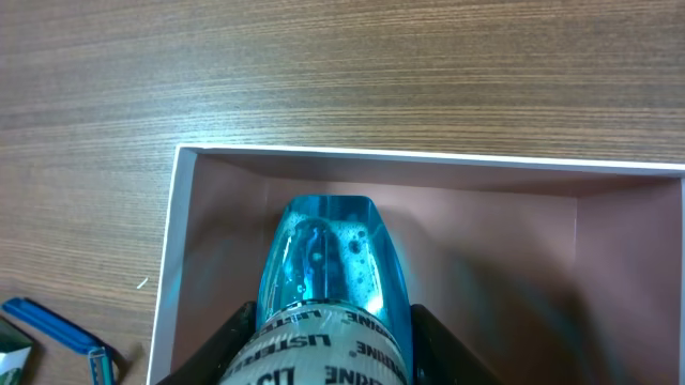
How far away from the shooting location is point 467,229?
204 millimetres

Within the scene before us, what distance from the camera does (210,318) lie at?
0.170 m

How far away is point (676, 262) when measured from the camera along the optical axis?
115 millimetres

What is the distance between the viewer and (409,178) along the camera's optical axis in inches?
7.11

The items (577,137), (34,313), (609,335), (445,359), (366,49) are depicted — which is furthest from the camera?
(34,313)

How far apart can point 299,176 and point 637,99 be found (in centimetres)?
19.9

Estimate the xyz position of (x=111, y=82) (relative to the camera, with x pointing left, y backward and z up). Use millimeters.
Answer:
(184, -278, 88)

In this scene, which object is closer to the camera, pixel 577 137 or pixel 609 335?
pixel 609 335

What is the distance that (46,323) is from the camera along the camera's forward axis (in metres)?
0.258

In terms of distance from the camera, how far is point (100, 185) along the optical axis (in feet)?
0.885

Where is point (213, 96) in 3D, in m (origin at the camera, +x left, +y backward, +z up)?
(0.093, -0.255, 0.070)

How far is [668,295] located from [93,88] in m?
0.374

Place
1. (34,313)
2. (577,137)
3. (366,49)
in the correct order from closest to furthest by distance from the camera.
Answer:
(577,137)
(366,49)
(34,313)

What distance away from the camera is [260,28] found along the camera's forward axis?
252mm

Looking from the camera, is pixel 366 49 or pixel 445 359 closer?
pixel 445 359

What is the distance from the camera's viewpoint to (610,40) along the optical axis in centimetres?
19.9

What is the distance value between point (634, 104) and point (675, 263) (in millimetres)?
120

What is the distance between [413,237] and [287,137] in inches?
4.22

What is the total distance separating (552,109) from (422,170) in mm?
110

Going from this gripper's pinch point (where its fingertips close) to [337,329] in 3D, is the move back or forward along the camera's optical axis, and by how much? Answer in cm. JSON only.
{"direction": "back", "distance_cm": 4.1}

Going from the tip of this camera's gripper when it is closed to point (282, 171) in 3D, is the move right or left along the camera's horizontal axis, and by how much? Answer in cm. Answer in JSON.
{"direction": "left", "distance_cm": 3.3}

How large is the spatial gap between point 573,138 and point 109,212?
0.322m

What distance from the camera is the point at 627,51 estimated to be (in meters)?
0.197

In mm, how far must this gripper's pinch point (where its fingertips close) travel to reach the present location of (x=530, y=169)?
85

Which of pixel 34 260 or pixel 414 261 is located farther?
pixel 34 260

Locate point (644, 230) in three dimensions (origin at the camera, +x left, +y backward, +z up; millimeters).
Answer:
(-118, -133, -15)

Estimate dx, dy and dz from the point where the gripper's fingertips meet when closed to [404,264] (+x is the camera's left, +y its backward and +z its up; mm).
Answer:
(-39, -115, -9)
